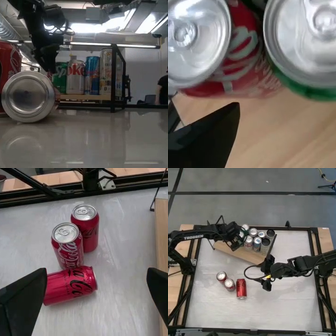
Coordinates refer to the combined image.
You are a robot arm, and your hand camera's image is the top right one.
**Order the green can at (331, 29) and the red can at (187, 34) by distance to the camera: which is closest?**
green can

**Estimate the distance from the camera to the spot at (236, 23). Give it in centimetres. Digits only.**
8.7

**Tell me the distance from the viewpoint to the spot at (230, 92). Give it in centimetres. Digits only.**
10.5

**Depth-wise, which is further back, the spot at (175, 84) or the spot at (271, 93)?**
spot at (271, 93)

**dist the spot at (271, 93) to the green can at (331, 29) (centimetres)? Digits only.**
12.2

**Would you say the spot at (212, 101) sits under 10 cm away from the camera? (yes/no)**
No

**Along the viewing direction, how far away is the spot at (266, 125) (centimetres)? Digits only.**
19.5

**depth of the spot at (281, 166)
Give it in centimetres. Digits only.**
18.5

